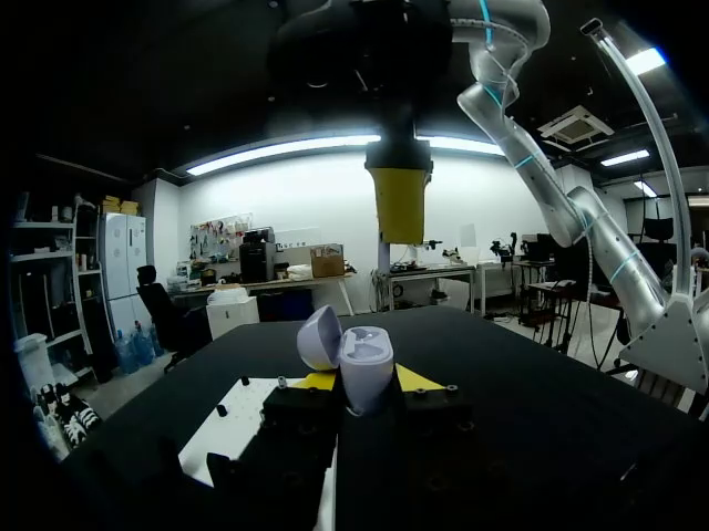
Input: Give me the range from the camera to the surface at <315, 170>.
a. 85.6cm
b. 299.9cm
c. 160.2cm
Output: b
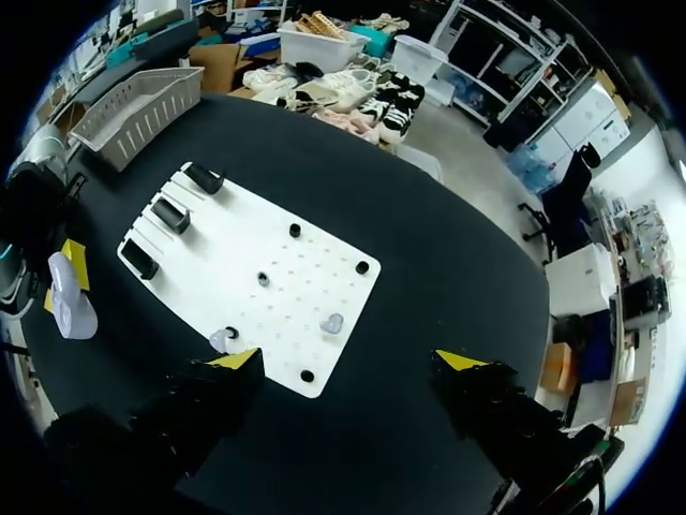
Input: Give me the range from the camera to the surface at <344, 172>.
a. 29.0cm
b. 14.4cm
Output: a
